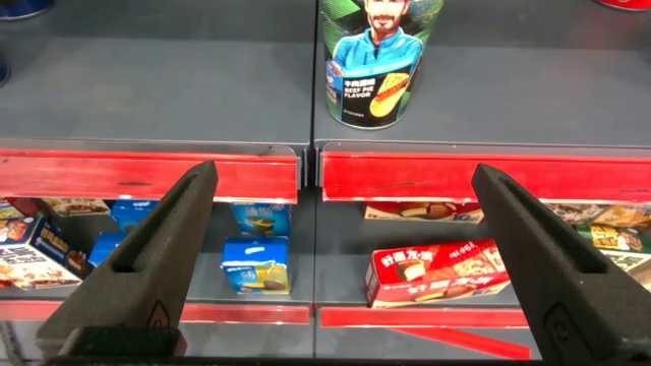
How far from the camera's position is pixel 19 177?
25.5 cm

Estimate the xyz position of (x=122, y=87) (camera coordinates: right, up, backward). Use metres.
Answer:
(-0.172, 0.080, -0.283)

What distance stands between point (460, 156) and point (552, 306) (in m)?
0.176

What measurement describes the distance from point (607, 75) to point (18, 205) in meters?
0.749

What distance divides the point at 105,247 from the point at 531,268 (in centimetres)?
52.8

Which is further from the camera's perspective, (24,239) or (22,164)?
(24,239)

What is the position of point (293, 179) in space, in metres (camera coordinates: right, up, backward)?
(-0.022, 0.002, -0.249)

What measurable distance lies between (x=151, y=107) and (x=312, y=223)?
1.322 feet

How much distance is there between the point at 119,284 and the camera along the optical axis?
7.2 cm

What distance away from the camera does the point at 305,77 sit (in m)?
0.290

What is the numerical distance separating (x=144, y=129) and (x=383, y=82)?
0.602ft

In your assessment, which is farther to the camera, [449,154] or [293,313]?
[293,313]

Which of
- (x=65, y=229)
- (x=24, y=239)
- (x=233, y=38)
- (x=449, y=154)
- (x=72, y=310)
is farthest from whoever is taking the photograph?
(x=65, y=229)

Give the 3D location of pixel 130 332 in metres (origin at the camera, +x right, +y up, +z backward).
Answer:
(-0.036, -0.028, -0.061)

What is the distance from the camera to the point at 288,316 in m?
0.553

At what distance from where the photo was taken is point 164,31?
33.0cm

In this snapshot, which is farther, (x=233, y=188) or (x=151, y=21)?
(x=151, y=21)

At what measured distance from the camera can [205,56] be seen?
0.307 m

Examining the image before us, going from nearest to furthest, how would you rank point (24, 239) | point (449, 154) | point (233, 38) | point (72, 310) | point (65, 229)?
point (72, 310) < point (449, 154) < point (233, 38) < point (24, 239) < point (65, 229)

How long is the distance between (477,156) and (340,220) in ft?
1.340

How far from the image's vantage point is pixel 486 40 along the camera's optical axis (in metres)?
0.321

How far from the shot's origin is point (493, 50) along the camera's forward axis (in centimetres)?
31.2

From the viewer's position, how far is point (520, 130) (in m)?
0.255
